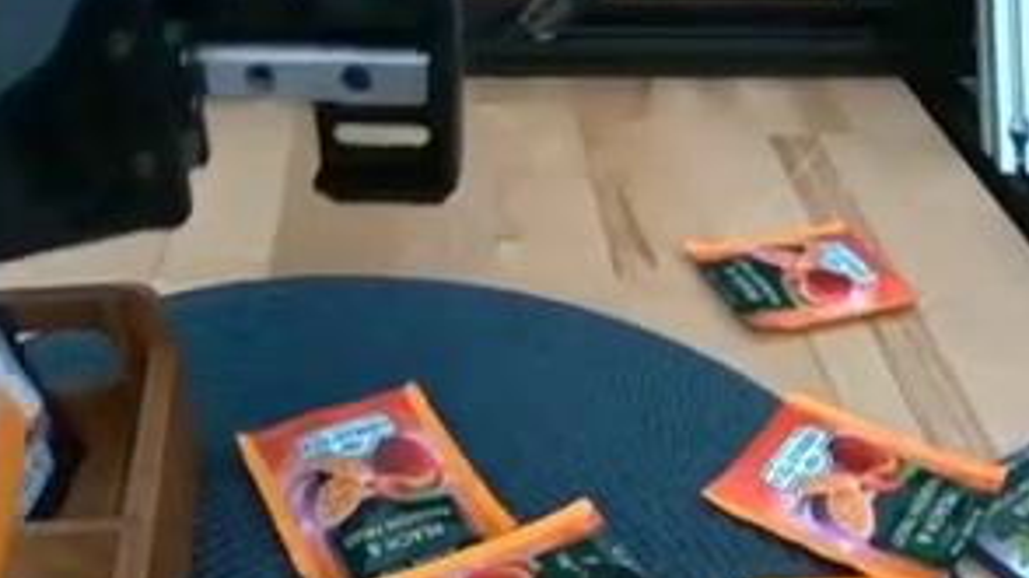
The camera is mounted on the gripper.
How wide does the orange sachet at (873, 499) measure?
=> about 7.4 cm
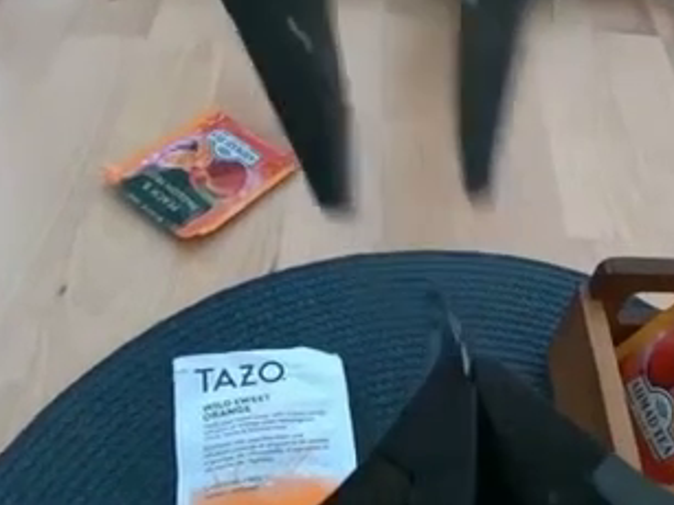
How wide does the orange tea sachet at (211, 167) measure?
=> about 7.2 cm
